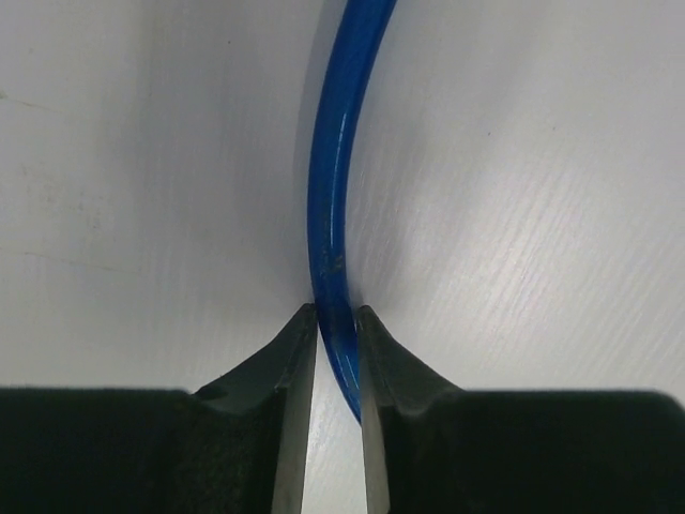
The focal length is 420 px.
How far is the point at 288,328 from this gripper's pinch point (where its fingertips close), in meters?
0.034

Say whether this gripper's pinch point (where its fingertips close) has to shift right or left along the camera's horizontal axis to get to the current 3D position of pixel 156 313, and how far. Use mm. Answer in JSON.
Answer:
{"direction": "left", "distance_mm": 63}

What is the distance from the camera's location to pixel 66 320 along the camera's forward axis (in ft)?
0.481

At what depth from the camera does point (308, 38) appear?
11.2 cm

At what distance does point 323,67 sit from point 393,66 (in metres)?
0.020

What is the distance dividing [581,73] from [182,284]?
141 mm

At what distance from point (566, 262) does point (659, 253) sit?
0.033m

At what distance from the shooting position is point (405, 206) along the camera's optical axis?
13.3 cm

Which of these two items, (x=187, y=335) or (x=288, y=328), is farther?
(x=187, y=335)

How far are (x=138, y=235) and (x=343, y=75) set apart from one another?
0.081m

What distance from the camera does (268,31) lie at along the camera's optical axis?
4.38 inches

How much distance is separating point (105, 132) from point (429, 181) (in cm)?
9.8

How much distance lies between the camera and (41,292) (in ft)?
0.465

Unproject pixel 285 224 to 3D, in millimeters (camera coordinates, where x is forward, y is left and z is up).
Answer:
(134, 19, 12)

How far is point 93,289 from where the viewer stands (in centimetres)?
14.2

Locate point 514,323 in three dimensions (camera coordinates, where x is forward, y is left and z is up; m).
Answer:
(0.154, -0.063, -0.023)

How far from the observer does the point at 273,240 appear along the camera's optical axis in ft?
0.448

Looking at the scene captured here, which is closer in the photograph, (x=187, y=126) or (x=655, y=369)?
(x=187, y=126)

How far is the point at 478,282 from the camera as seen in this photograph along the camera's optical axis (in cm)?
14.6

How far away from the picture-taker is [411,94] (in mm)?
119

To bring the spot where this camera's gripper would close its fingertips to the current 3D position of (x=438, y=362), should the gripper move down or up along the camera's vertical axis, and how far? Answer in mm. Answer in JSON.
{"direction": "down", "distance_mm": 20}

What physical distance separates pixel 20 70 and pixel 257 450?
0.126 m

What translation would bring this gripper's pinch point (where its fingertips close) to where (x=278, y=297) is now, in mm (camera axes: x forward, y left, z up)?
(-4, 19, 7)

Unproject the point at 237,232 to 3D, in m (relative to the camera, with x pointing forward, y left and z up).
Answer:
(0.135, 0.035, 0.010)

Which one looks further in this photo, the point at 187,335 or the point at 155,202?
the point at 187,335
